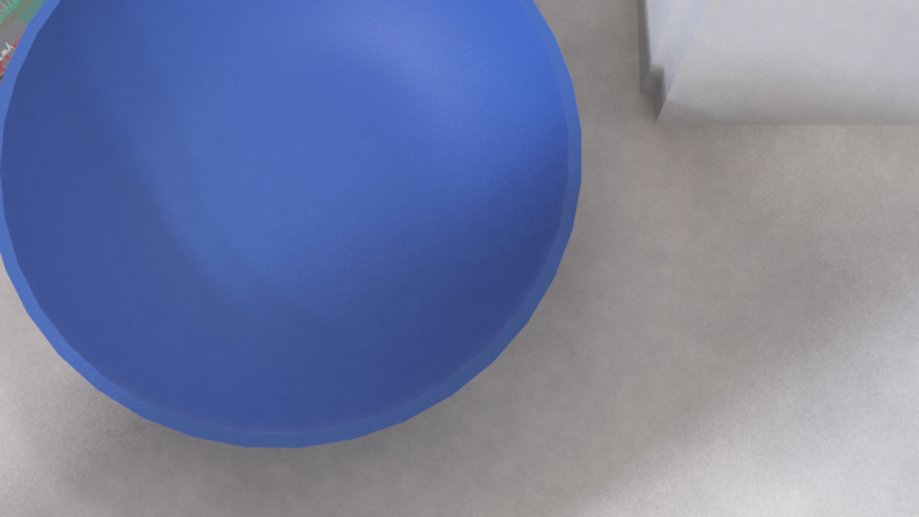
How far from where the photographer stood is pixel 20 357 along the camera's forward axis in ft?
1.183

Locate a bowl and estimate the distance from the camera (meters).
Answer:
[285,202], 0.365 meters

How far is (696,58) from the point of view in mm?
329

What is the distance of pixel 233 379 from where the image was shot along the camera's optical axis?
34.6 centimetres

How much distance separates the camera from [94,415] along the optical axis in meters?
0.357

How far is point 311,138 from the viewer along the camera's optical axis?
0.369 metres

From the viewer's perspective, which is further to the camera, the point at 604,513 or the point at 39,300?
the point at 604,513

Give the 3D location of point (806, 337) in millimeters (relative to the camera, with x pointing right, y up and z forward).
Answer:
(85, -19, 363)

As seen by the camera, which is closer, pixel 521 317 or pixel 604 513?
pixel 521 317

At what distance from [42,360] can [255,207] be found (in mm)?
64

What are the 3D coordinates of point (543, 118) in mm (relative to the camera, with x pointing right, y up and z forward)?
(20, 33, 347)

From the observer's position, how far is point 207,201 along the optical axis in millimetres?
365

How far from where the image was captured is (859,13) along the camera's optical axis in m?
0.304

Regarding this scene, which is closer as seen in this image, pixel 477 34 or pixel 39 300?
pixel 39 300

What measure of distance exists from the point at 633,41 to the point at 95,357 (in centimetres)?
15.6

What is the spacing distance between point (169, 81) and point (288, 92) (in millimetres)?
30

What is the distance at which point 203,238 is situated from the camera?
1.192ft

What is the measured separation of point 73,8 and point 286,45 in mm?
54
